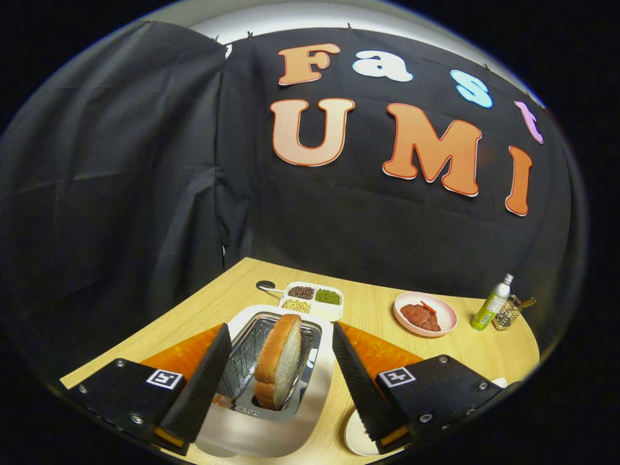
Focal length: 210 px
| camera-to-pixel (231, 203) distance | 0.899 meters |
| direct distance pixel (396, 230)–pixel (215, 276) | 0.827 meters |
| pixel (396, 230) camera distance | 0.716 meters |
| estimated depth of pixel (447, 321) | 0.454 meters |
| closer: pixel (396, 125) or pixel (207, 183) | pixel (396, 125) |
